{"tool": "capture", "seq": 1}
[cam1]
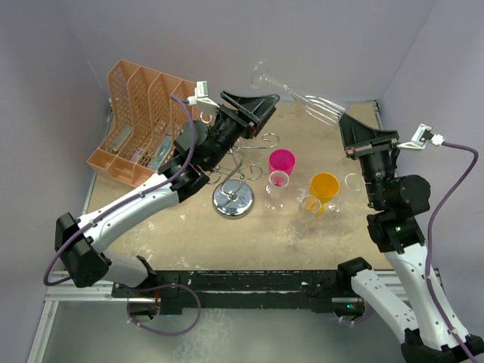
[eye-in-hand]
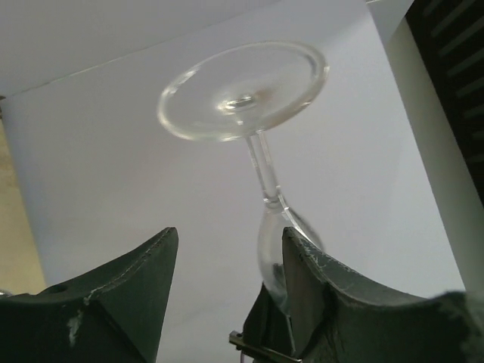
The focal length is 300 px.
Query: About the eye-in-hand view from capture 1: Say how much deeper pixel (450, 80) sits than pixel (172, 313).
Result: Roughly 1.31m.
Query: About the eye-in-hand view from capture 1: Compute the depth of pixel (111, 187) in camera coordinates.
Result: That's 0.69m.
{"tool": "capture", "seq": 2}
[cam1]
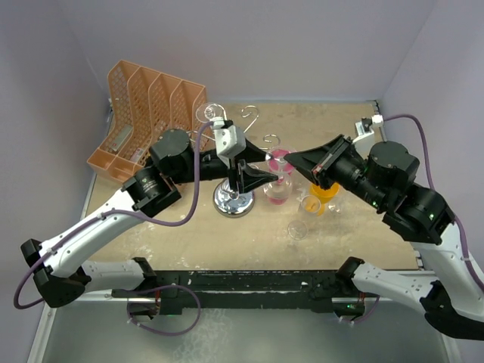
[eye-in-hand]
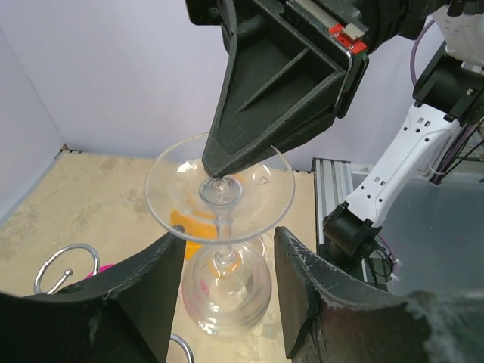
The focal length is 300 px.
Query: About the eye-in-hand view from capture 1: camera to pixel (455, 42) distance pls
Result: Roughly 1.84m from the viewpoint.
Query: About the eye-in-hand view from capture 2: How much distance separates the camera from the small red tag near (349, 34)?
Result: It's roughly 0.14m from the lens.
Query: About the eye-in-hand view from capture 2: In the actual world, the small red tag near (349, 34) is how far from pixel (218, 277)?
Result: Straight line: 0.16m.
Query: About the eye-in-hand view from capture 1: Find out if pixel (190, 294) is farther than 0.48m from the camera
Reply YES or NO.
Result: YES
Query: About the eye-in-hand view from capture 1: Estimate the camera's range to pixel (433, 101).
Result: Depth: 2.08m.
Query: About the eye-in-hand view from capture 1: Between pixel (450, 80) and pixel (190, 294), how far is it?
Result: Somewhere around 2.21m.
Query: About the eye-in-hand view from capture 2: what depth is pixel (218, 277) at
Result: It's roughly 0.19m from the lens.
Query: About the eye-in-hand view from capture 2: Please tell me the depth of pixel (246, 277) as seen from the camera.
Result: 0.19m or so.
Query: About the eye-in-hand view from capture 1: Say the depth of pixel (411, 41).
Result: Estimated at 2.12m.
